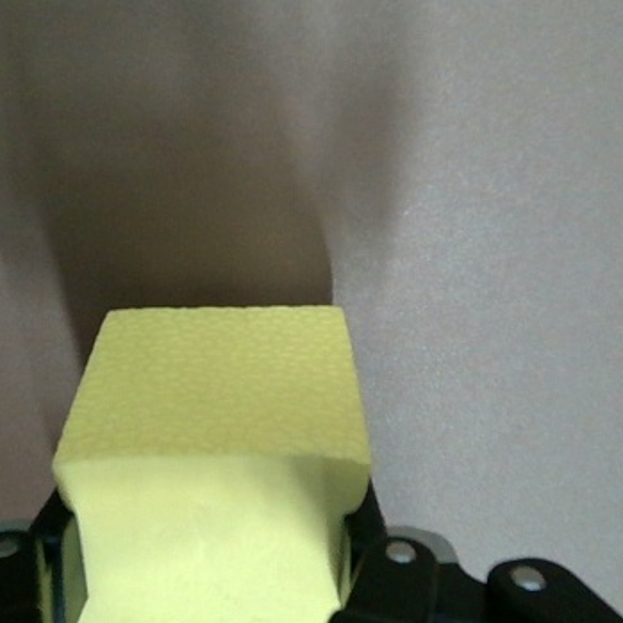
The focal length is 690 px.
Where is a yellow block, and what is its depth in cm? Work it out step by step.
Location: (213, 461)
Endpoints: (61, 489), (365, 489)
Span in the image = 365 - 61 = 304 px
Actual span ≈ 5.6 cm
Distance from the camera = focal length * actual span / span in the image = 690 * 5.6 / 304 = 12.7 cm
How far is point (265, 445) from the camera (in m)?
0.127
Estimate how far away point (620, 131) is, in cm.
16.3
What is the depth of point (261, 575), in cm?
13.2
